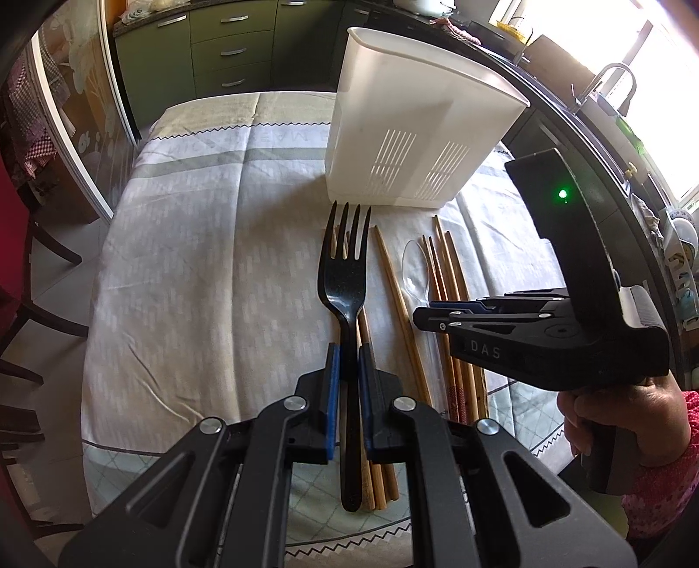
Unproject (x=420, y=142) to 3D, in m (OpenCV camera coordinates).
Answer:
(0.057, -0.113, 0.183)

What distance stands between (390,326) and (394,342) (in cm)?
1.4

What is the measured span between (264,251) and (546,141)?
91.6cm

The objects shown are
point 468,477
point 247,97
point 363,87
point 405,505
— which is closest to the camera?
point 468,477

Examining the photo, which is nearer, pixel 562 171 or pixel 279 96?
pixel 562 171

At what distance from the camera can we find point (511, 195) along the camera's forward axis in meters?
0.337

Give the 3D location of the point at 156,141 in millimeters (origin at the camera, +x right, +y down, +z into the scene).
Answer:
(-247, -187, 244)

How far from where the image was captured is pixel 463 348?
0.138 m

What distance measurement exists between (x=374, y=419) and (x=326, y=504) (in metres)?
0.151

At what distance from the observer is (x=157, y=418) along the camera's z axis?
14.8 cm

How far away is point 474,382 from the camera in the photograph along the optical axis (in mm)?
209

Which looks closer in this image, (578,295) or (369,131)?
(578,295)

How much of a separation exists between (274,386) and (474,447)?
0.510 ft

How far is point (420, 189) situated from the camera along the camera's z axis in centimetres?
24.1

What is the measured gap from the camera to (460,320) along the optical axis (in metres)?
0.156

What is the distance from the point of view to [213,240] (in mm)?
213

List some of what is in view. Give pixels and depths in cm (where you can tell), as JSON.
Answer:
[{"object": "white bin", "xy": [420, 131], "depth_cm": 17.3}, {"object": "black fork", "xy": [345, 280]}]

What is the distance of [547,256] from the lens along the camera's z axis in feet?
1.001
